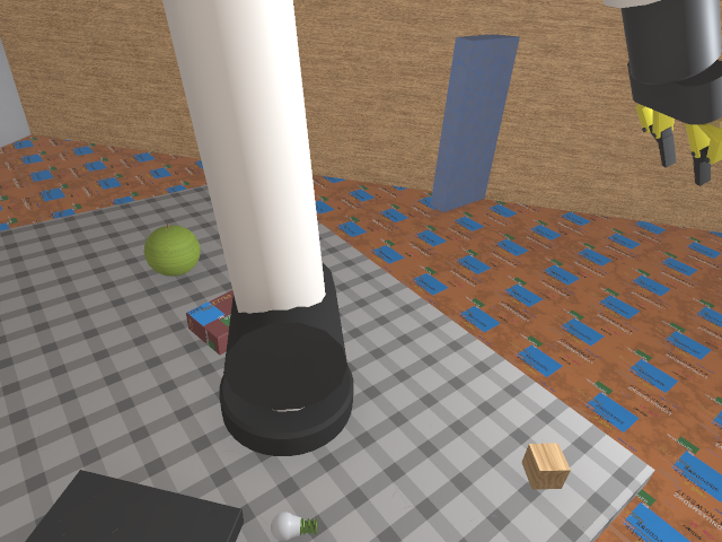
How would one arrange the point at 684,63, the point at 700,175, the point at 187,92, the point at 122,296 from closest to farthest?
1. the point at 187,92
2. the point at 684,63
3. the point at 700,175
4. the point at 122,296

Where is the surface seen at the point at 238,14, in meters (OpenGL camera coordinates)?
(-0.074, 0.154, -0.299)

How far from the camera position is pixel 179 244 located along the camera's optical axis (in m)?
0.703

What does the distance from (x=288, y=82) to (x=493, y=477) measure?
16.13 inches

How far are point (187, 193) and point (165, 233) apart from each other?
0.937 ft

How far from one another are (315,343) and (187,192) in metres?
0.653

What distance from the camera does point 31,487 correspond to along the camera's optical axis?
0.457 m

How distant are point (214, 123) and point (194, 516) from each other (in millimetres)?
321

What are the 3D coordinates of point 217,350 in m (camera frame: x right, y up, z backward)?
(-0.176, -0.097, -0.610)

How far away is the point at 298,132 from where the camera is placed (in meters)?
0.364

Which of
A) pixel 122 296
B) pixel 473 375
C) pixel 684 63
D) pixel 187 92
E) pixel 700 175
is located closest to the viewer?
pixel 187 92

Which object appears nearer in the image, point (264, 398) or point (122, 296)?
point (264, 398)

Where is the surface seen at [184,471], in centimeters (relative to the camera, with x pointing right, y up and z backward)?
(-17.0, -19.3, -48.0)

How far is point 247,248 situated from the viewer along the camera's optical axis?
394mm

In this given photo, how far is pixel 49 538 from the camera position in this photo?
1.311ft

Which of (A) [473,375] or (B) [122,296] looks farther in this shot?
(B) [122,296]

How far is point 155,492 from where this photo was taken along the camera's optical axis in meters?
0.436

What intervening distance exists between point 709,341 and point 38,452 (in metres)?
2.468

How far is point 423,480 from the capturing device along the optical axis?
487 mm

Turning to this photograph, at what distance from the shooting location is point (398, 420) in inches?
21.47

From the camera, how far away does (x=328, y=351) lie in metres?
0.440

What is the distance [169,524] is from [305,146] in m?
0.329
